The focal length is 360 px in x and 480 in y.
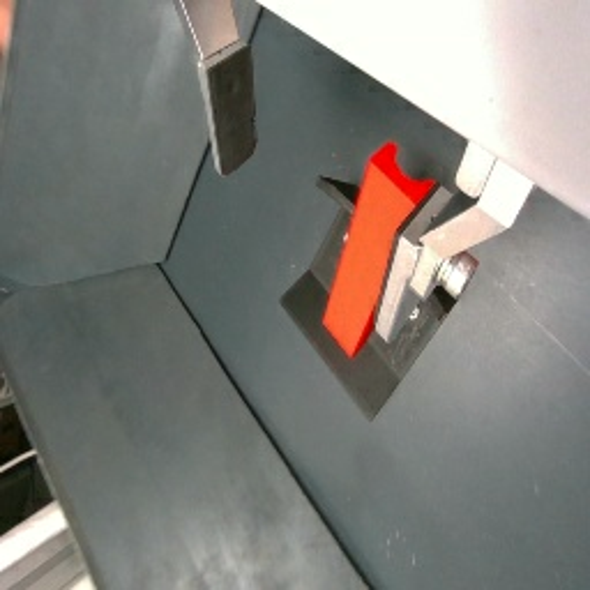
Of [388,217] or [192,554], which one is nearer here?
[388,217]

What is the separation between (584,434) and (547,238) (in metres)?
0.112

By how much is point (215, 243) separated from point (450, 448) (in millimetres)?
301

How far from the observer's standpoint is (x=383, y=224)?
22.8 centimetres

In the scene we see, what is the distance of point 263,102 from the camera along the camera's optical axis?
0.382 meters

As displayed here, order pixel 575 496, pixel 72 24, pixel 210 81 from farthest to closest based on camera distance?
pixel 72 24 > pixel 575 496 > pixel 210 81

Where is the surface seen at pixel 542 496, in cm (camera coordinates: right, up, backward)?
(20.1, -11.9, -28.1)

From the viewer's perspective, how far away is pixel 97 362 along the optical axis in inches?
17.53

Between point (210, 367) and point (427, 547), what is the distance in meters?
0.272

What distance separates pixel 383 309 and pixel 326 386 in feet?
0.815

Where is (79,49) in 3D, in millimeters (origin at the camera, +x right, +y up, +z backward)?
(-217, 192, -370)

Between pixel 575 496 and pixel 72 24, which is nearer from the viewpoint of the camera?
pixel 575 496

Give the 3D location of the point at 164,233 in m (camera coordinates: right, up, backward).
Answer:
(-0.159, 0.059, -0.462)

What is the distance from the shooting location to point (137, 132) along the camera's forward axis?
40.8 cm

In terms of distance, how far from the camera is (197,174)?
445 mm

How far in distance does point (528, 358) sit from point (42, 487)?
2.742 m

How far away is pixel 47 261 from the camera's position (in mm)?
468

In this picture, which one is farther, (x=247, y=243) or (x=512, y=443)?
(x=247, y=243)

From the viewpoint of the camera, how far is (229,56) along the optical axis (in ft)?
0.424

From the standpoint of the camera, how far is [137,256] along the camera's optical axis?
0.473 meters

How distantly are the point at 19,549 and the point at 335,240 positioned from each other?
0.428 metres

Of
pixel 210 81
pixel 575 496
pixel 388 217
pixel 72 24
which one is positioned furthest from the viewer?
pixel 72 24

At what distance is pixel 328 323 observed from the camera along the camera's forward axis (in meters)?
0.331
